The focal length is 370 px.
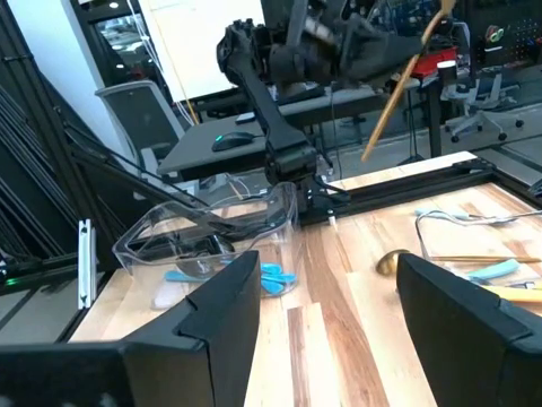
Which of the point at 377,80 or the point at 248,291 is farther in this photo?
the point at 377,80

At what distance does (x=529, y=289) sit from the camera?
1.284ft

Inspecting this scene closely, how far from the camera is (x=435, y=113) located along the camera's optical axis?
2.63 meters

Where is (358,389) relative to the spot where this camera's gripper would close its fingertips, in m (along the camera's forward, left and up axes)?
(0.240, -0.065, -0.163)

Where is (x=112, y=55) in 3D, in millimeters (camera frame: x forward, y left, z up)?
(3302, 1379, 1291)

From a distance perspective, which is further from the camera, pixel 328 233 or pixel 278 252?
pixel 328 233

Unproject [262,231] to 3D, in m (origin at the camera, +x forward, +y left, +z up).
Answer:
(0.688, 0.014, -0.052)

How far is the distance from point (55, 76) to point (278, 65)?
3202 millimetres

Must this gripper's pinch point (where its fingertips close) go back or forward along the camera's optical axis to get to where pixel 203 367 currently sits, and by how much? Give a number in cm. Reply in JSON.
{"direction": "back", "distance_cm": 5.1}

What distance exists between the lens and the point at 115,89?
2.03 m

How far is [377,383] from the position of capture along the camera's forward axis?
0.35 meters

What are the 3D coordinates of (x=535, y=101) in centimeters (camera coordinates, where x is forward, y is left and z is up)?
(317.6, -248.1, 96.0)

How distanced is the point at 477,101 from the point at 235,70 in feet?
10.51

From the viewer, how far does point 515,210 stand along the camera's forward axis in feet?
1.79

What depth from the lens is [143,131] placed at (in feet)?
7.36

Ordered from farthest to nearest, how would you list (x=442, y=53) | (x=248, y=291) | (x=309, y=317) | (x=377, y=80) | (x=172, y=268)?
1. (x=442, y=53)
2. (x=172, y=268)
3. (x=309, y=317)
4. (x=377, y=80)
5. (x=248, y=291)

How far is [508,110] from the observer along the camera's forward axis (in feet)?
10.58

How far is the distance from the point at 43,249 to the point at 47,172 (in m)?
0.54

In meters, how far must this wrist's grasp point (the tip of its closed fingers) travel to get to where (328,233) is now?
0.54

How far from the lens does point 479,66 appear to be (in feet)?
6.57

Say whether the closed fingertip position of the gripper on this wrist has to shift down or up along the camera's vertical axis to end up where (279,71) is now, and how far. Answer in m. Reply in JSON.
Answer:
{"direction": "up", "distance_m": 0.186}

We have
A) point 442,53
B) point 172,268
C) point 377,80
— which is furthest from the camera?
point 442,53

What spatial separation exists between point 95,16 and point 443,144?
3.20 m

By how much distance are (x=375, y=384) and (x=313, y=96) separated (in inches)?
34.68

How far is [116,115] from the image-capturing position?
2206 mm

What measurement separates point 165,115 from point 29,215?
126.1 centimetres

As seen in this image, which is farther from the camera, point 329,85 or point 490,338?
point 329,85
